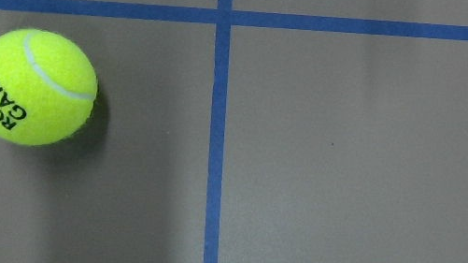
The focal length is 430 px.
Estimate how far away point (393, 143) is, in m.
0.312
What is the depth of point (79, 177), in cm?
29.9
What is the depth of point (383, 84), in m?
0.308
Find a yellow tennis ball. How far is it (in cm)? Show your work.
Location: (39, 78)
Edge pixels: (39, 30), (39, 144)
Span in the image = 144 - 30 = 114 px
Physical span: about 6.6 cm
Distance from the camera = focal length * physical span / span in the image = 430 * 6.6 / 114 = 24.9 cm
